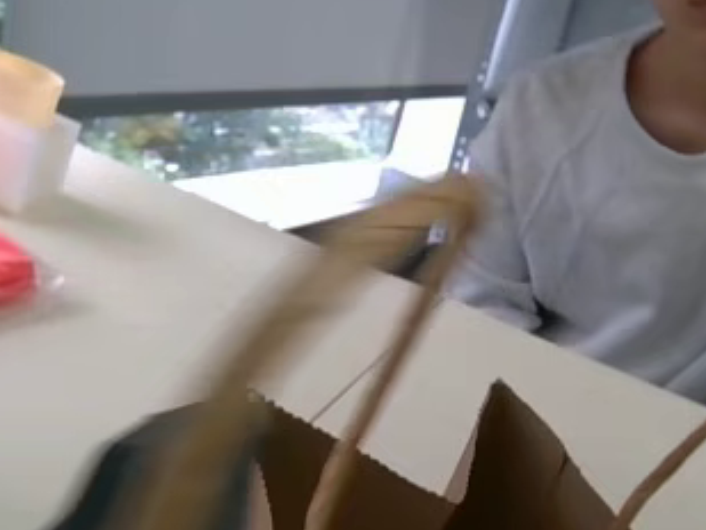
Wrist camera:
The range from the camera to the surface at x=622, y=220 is 82.1 centimeters.
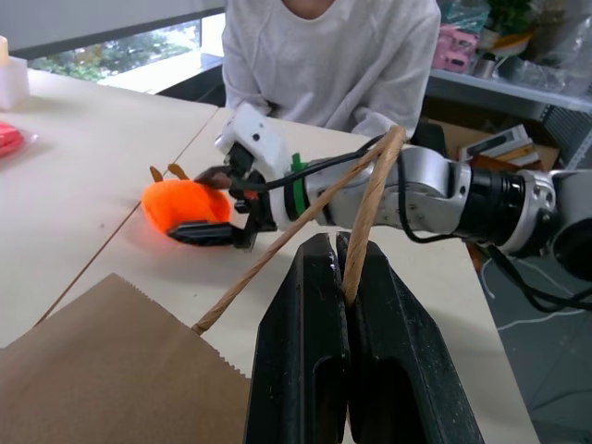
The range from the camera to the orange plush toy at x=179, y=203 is 35.0 centimeters.
